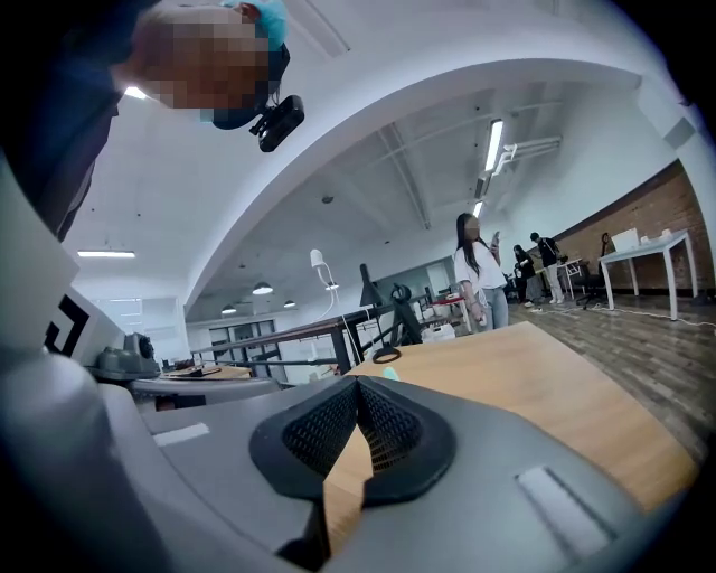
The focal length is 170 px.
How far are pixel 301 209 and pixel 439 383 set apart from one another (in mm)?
3659

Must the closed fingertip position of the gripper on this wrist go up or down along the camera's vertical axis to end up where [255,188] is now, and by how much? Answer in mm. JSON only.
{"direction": "up", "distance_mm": 959}

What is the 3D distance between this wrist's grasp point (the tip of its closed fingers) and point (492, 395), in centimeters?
38.4

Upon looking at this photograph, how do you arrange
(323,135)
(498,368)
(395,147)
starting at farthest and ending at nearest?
(395,147) → (323,135) → (498,368)

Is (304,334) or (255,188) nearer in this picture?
(304,334)

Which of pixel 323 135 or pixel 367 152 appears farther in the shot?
pixel 367 152

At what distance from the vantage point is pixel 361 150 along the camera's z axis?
7.480 feet

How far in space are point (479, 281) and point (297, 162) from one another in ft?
5.456

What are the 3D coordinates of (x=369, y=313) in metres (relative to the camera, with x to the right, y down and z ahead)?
(0.085, 0.182, 1.226)

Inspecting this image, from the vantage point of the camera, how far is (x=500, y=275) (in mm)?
1107

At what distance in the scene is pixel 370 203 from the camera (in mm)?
3673

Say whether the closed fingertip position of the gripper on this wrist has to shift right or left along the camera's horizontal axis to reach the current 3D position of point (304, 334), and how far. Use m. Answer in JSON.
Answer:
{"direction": "left", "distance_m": 0.316}

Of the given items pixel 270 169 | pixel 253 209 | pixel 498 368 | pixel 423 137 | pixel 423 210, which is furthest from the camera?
pixel 423 210

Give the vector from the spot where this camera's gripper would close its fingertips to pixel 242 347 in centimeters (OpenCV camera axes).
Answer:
(-112.2, 51.5, 130.3)

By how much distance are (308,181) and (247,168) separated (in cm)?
136.8

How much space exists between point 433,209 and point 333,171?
324.8 centimetres

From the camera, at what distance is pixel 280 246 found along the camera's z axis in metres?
4.149

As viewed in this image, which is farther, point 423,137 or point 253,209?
point 423,137

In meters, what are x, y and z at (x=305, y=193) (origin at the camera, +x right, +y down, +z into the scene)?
(-0.974, -1.796, 2.830)

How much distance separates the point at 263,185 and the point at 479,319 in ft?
6.867

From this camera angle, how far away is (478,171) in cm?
297.9

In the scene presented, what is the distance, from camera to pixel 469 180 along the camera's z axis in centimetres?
330.2

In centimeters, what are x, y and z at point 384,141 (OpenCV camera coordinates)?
(39.9, -226.3, 208.7)

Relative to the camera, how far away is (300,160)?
1008mm

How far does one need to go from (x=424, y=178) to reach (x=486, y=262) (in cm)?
300.6

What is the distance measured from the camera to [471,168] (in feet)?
9.468

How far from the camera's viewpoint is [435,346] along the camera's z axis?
749 millimetres
